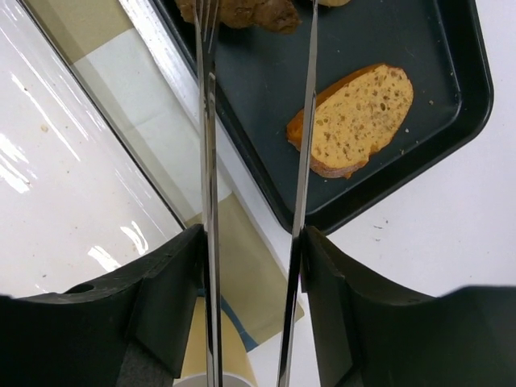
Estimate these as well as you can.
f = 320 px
Drag the black tray @ <430, 38> horizontally toward the nearest side edge of the frame. Which of its sides is at the back, right or left?
A. right
B. left
B.
To slide the black tray @ <430, 38> toward the centre of the photo, which side of it should I push, right or left?
A. left
B. right
B.
